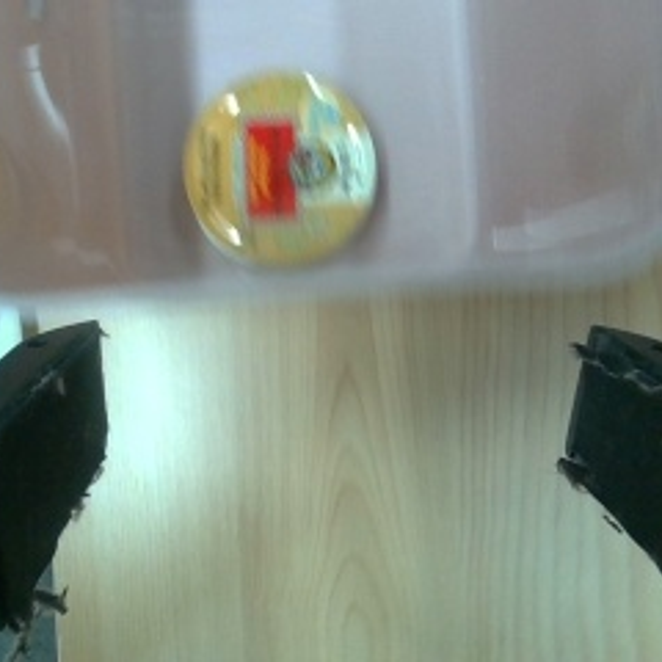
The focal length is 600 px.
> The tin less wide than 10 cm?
Yes
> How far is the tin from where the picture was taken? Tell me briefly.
Estimated at 22.8 cm.
